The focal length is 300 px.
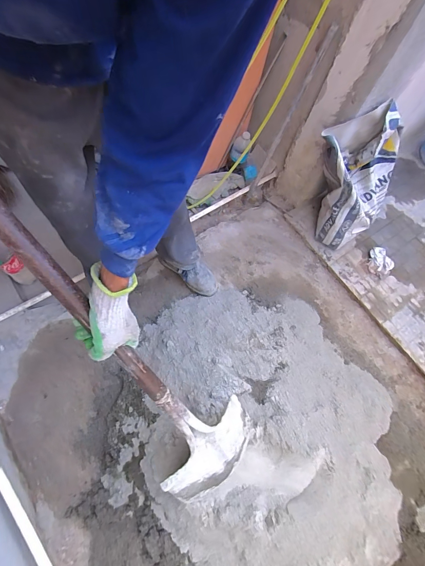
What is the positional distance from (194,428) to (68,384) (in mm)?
594

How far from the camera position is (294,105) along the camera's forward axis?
103.0 centimetres

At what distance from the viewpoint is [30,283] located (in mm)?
1098

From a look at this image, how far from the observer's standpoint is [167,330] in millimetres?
1033

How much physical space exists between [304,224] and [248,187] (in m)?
0.30

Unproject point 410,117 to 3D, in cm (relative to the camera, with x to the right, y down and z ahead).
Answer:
(91.9, -77.2, 135.2)

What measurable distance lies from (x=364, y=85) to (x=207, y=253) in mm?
761

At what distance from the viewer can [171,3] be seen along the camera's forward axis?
20.3 cm

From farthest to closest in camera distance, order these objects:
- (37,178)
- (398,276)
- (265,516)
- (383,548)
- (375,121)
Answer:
1. (398,276)
2. (375,121)
3. (383,548)
4. (265,516)
5. (37,178)

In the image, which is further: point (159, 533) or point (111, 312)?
point (159, 533)

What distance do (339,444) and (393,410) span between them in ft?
1.03

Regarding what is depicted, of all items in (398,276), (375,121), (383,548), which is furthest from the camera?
(398,276)

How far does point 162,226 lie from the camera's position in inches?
16.35

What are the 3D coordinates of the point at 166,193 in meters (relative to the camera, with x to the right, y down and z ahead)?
(-0.059, -0.115, 0.380)

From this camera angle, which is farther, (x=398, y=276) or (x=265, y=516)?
(x=398, y=276)

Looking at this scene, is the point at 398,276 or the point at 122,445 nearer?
the point at 122,445

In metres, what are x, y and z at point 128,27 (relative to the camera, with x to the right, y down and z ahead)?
(-0.068, -0.209, 0.238)

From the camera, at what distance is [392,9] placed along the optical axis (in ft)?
2.37

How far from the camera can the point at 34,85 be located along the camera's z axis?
442 mm

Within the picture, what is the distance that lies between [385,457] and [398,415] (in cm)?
14.9

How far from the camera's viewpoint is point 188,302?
1.13 metres

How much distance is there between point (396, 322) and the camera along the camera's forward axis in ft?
3.88

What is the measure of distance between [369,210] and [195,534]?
1.20m
